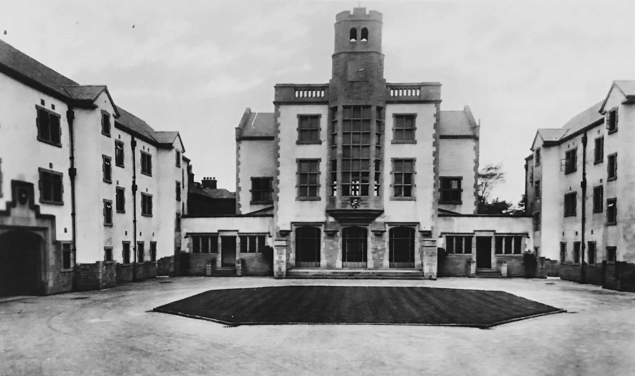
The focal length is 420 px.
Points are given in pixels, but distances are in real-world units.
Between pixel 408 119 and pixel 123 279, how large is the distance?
22.9 meters

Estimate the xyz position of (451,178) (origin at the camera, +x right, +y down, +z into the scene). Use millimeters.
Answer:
(11479, -836, 36000)

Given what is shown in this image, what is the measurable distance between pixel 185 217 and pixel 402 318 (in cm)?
2383

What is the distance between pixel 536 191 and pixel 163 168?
98.1ft

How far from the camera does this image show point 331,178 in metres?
31.8

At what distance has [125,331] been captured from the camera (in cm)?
1311

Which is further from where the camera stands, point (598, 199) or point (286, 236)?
point (286, 236)

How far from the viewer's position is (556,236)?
31141 millimetres

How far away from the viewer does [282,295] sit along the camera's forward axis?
811 inches

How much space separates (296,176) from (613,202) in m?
20.4

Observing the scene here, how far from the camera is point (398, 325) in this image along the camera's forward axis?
13766mm

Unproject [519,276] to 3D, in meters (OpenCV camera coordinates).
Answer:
(15.11, 6.57, 31.44)

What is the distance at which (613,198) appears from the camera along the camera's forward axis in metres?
24.5

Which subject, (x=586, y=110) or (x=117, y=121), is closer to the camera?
(x=117, y=121)

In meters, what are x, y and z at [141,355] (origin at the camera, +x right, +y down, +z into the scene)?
(-4.41, 4.19, 10.56)

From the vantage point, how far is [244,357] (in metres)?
10.3

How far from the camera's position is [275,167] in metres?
32.4

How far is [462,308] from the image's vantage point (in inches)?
661

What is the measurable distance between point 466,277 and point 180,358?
24722 millimetres

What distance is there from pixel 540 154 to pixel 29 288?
35.2m

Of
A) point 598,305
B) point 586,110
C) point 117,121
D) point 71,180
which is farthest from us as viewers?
point 586,110

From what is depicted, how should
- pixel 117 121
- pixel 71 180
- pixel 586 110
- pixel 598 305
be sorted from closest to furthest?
pixel 598 305 < pixel 71 180 < pixel 117 121 < pixel 586 110

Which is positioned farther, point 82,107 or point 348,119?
point 348,119
